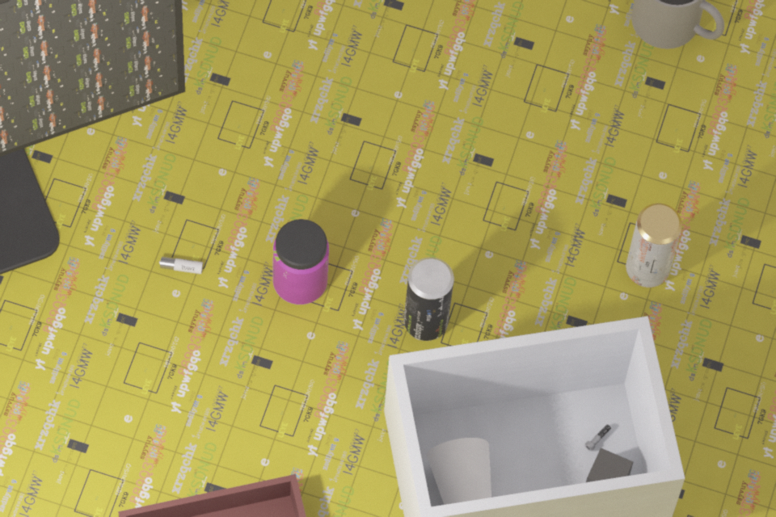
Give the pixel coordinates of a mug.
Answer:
[672, 21]

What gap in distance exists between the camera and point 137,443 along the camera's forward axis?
4.02 metres

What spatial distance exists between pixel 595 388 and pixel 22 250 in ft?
2.31

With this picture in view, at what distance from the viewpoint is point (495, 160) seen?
13.747 feet

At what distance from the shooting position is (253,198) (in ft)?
13.64

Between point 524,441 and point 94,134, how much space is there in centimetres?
65.1

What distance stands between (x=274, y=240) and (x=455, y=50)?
1.121ft

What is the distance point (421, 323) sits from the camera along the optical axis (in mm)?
4039

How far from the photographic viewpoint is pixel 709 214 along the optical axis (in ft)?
13.68

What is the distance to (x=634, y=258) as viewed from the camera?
407.5 centimetres

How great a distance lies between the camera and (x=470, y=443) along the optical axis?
155.88 inches

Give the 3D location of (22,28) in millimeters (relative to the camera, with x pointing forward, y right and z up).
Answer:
(3758, -400, 251)

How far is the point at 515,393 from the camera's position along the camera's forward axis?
4038 millimetres

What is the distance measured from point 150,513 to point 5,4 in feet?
2.08

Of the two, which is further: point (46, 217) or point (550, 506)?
point (46, 217)

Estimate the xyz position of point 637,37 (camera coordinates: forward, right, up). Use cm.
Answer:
(426.6, 30.9, 27.4)

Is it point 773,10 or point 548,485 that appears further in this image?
point 773,10
